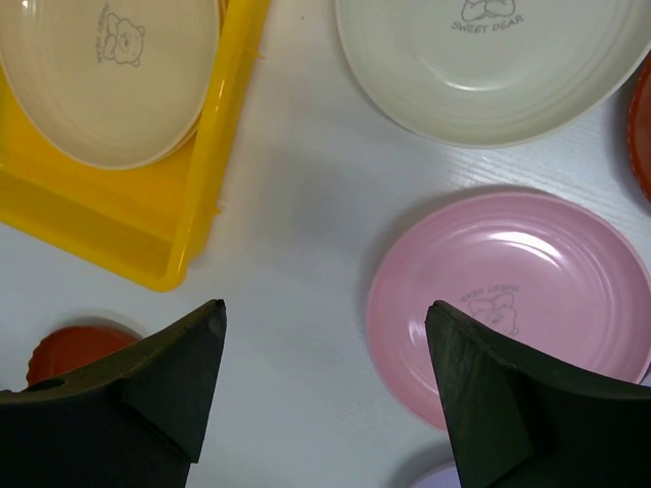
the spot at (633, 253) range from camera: 26.3 centimeters.
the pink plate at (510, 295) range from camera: 30.4 centimeters.
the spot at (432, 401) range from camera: 33.1 centimeters.
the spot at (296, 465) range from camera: 38.5 centimeters.
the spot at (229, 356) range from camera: 37.2 centimeters.
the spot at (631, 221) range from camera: 27.7 centimeters.
